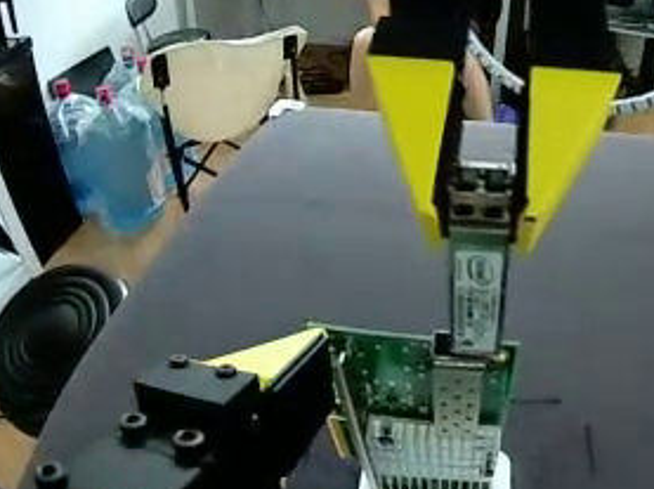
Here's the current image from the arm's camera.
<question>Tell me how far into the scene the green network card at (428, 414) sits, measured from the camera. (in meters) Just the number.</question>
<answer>0.169</answer>
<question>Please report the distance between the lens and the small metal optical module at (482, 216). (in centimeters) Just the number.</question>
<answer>10.1</answer>
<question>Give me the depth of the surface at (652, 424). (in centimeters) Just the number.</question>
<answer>24.3</answer>
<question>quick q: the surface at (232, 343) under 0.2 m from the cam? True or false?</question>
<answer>False</answer>
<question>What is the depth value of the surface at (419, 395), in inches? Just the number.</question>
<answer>6.5</answer>
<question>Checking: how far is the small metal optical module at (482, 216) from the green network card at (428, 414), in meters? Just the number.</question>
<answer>0.095</answer>
